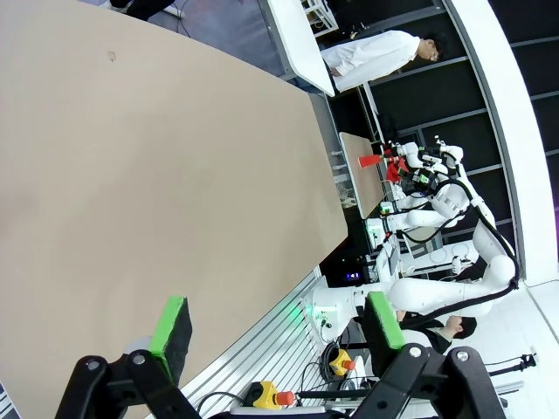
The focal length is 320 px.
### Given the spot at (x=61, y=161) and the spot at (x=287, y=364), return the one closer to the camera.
The spot at (x=61, y=161).

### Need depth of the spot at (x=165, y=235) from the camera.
0.434m.

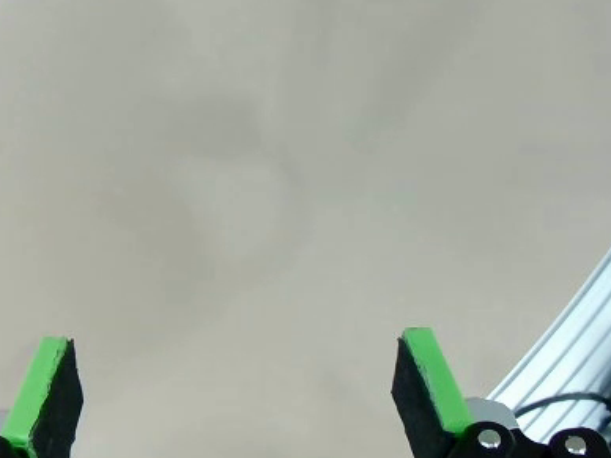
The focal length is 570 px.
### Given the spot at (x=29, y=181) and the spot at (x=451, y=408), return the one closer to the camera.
The spot at (x=451, y=408).

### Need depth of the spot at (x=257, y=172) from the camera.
0.298m.

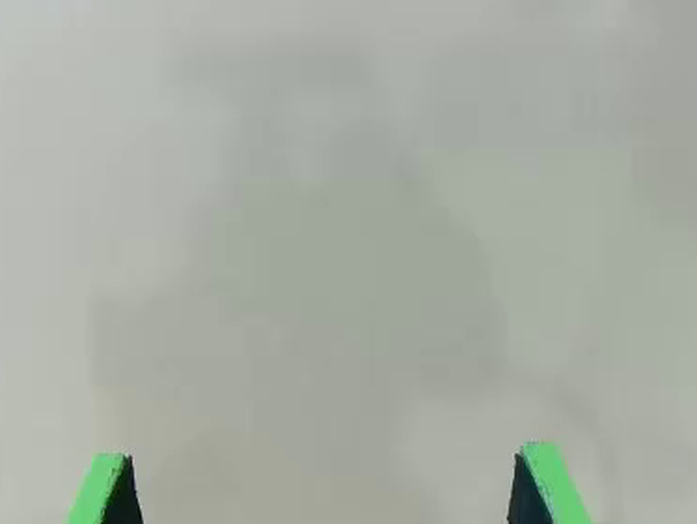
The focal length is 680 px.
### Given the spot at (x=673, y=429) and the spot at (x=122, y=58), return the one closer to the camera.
The spot at (x=673, y=429).

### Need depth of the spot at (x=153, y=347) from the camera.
0.258m.

